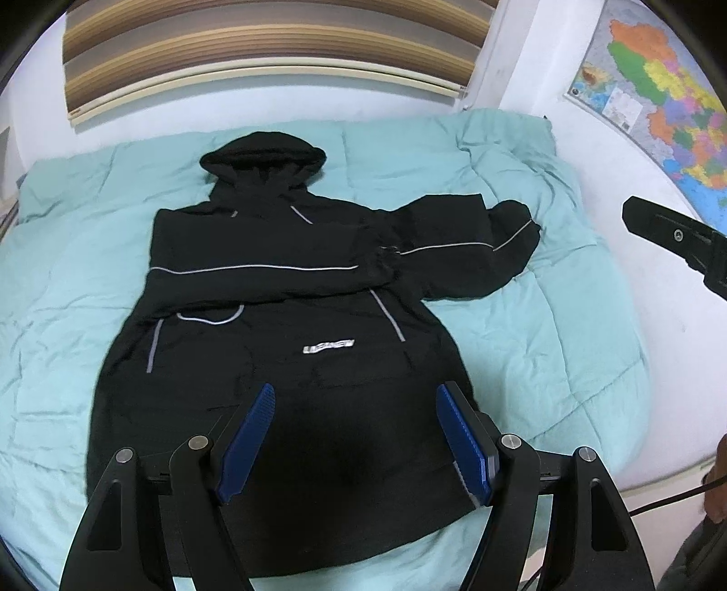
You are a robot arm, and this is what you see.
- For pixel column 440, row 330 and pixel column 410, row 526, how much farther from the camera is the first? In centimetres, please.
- approx. 18.6 cm
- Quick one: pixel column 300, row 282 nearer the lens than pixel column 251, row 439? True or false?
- false
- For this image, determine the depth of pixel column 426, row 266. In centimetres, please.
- approx. 49.4 cm
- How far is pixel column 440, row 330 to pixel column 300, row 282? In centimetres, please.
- approx. 23.4 cm
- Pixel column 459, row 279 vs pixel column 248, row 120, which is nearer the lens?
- pixel column 459, row 279
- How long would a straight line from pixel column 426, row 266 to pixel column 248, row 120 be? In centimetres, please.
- approx. 72.1 cm
